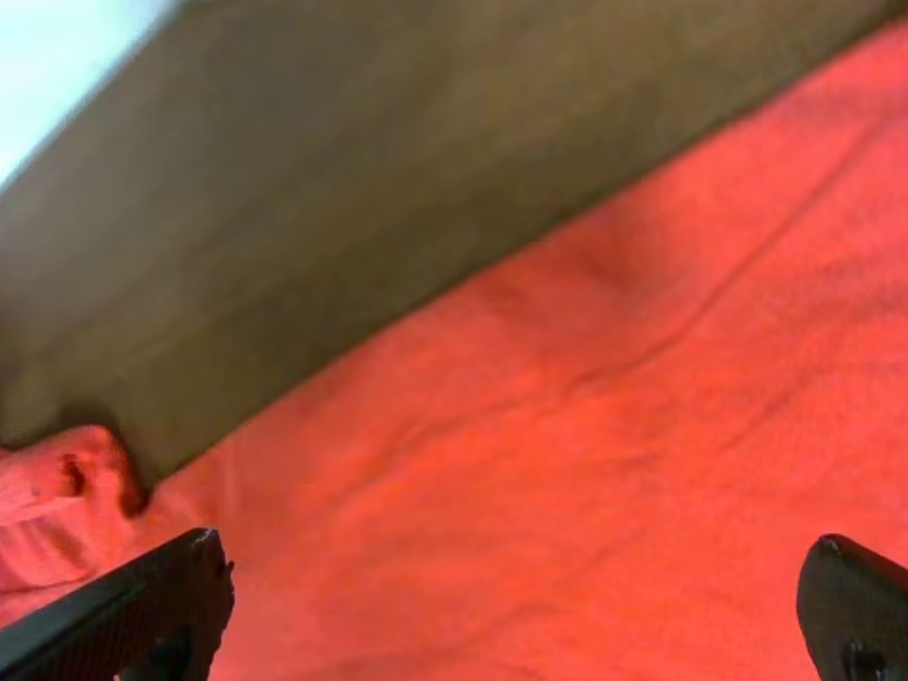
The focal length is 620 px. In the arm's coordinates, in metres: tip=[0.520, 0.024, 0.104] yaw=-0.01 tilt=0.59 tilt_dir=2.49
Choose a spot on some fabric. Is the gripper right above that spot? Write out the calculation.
Fabric: at (791, 356)
Going straight down, the gripper lands at: (684, 422)
Gap right in the picture ≈ 0.030 m
Gap up in the picture ≈ 0.022 m
Picture right, in the arm's axes = (cos(yaw), sin(yaw)) = (cos(-0.01), sin(-0.01)) = (1.000, -0.010)
Picture up, in the arm's axes = (-sin(yaw), cos(yaw)) = (0.010, 1.000)
Move = gap right × picture right + gap up × picture up = 0.030 × (1.000, -0.010) + 0.022 × (0.010, 1.000) = (0.030, 0.022) m
Goal = tip + move = (0.520, 0.024) + (0.030, 0.022) = (0.550, 0.046) m
Distance to move = √(0.030² + 0.022²) = 0.037 m
Lined up (within 0.02 m)? 0.037 ≥ 0.02, so no
